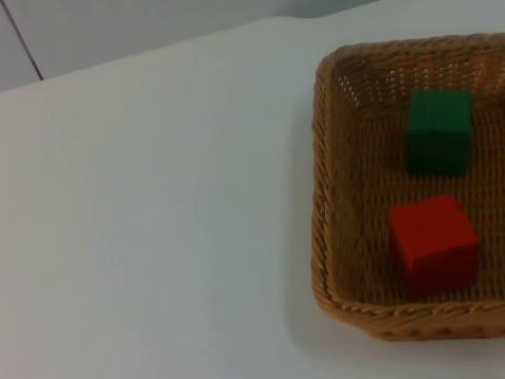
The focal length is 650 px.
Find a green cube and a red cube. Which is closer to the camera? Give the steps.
Green cube: pixel (438, 121), depth ≈ 51.4 cm
Red cube: pixel (433, 237), depth ≈ 44.2 cm
Depths: 44.2 < 51.4
Closer: red cube
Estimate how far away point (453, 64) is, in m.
0.577
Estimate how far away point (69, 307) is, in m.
0.510
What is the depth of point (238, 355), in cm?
46.8
